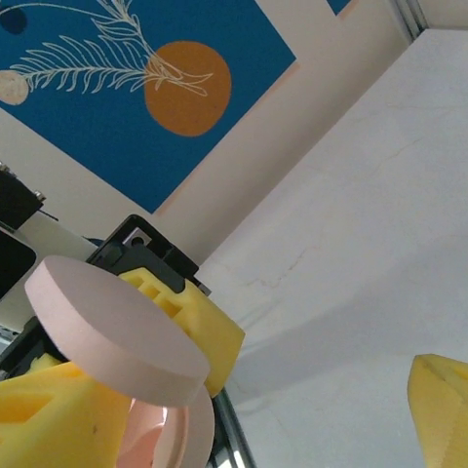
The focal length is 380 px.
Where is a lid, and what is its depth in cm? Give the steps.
Position in the image: (101, 322)
Endpoints: (33, 272), (196, 394)
Apparent span = sqrt((196 - 33)**2 + (394 - 272)**2) = 204 px
True span ~ 4.2 cm
Depth = focal length * true span / apparent span = 380 * 4.2 / 204 = 7.8 cm
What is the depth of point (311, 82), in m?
0.76
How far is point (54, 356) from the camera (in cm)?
14.9
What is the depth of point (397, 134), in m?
0.63
